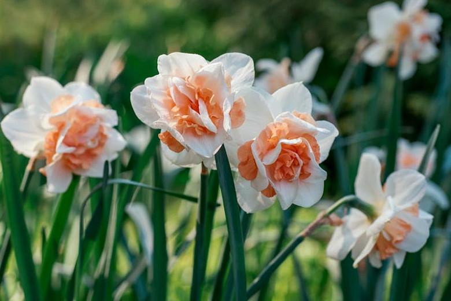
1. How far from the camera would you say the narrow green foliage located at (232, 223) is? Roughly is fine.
Close to 595 mm.
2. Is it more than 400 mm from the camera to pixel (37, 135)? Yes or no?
yes
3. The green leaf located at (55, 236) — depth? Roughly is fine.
754 mm or so.
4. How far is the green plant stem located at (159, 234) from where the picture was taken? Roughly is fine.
Close to 715 mm.
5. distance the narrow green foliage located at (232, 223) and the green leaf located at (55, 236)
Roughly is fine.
Looks like 213 mm.
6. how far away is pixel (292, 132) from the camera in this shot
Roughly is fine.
It's 588 mm away.
